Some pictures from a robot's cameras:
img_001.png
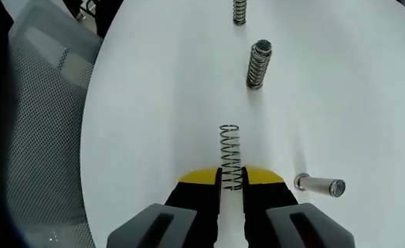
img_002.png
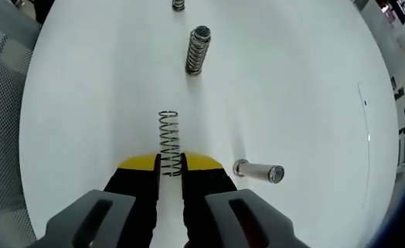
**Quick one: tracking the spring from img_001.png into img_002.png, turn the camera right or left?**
Left.

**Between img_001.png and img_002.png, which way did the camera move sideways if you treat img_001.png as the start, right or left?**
Right.

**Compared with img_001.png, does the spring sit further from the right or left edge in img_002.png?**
Right.

